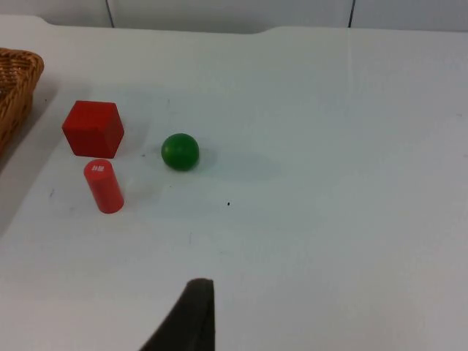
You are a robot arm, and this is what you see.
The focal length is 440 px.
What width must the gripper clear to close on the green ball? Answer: 42 millimetres, roughly.
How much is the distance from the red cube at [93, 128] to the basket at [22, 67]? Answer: Around 158 millimetres, point to point.
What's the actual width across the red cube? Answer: Just about 72 millimetres.
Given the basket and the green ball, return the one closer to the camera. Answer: the green ball
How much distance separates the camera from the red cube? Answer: Its depth is about 506 millimetres.
